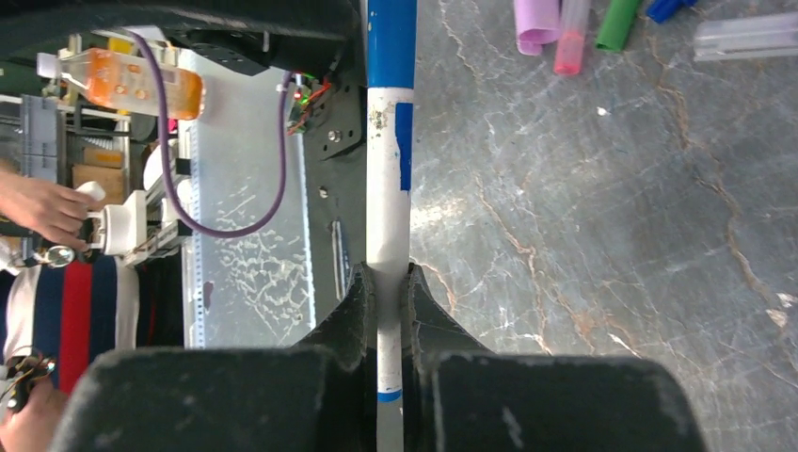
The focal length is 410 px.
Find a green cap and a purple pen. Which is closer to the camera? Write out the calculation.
Green cap: pixel (619, 24), depth ≈ 18.7 cm
Purple pen: pixel (538, 30), depth ≈ 21.1 cm
Compare the depths: 18.7 < 21.1
Closer: green cap
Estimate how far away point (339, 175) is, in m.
0.363
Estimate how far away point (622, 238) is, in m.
0.192
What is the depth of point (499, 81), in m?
0.244
